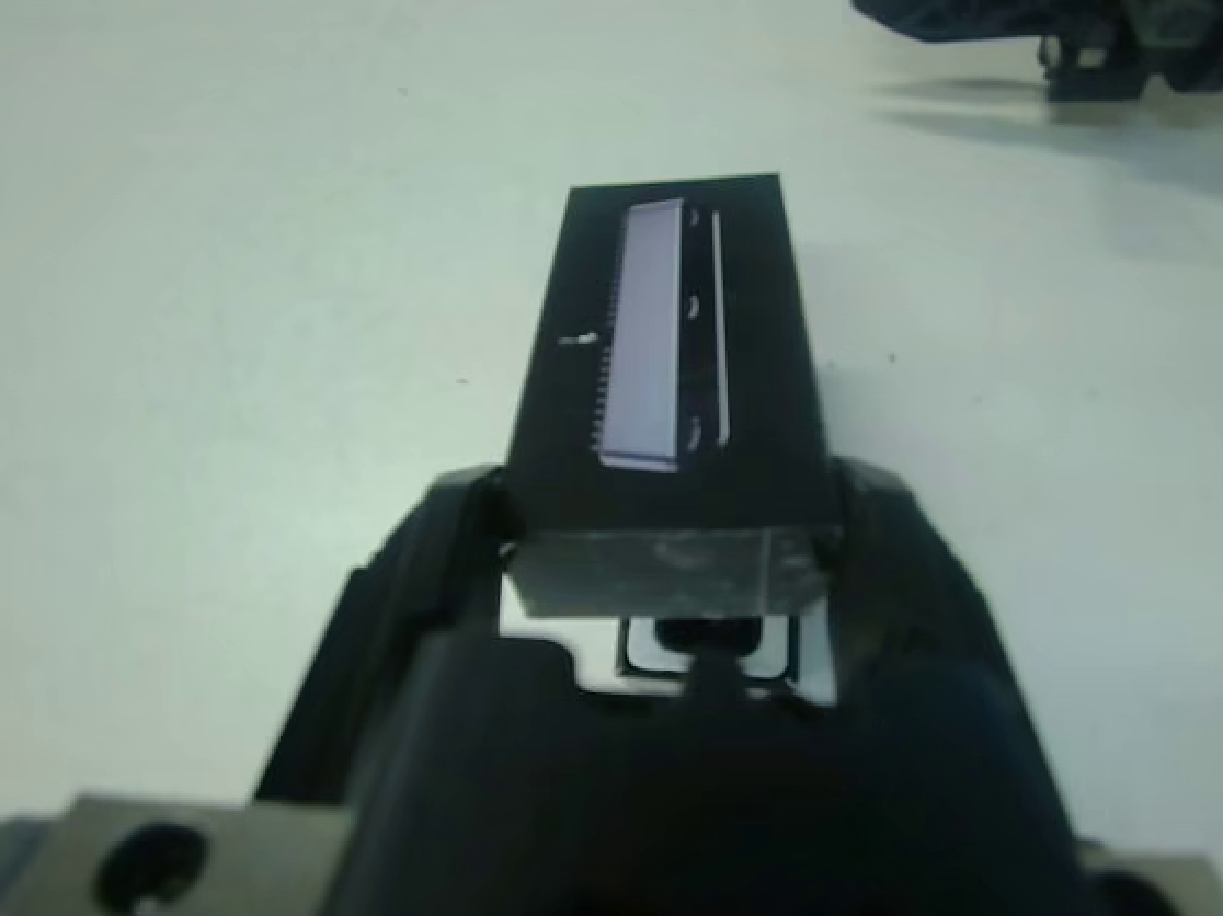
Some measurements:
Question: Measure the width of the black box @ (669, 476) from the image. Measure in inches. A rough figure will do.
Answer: From the image, the width of the black box @ (669, 476) is estimated at 2 in.

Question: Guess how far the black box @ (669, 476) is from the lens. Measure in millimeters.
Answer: The black box @ (669, 476) is at a depth of 105 mm.

